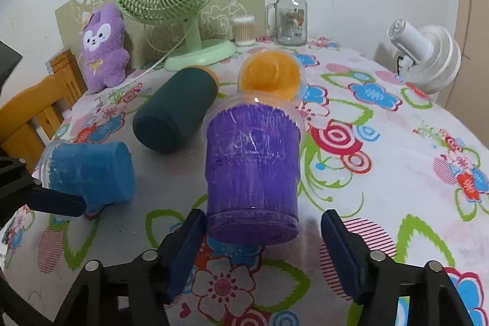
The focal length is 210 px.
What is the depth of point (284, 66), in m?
0.219
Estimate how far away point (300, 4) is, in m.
0.383
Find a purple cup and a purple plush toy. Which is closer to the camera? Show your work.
Purple cup: at (252, 133), depth ~ 11.5 cm
Purple plush toy: at (106, 58), depth ~ 35.4 cm
Comparison: 11.5 < 35.4
Answer: purple cup
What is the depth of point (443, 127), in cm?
21.5
